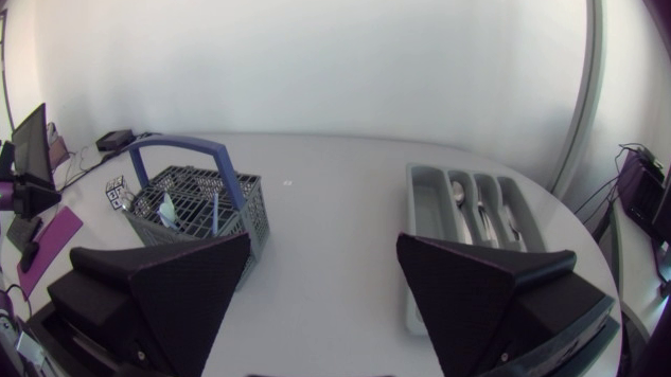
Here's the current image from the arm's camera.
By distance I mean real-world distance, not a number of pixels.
The segment joining point (277,124) and point (237,110) has a length of 15.4 cm.
distance from point (360,216) to point (393,92) is roughly 41.1 cm
The image puts point (237,110) at a depth of 75.8 cm.
Between point (456,216) and point (269,16), the distance is 71.1 cm.
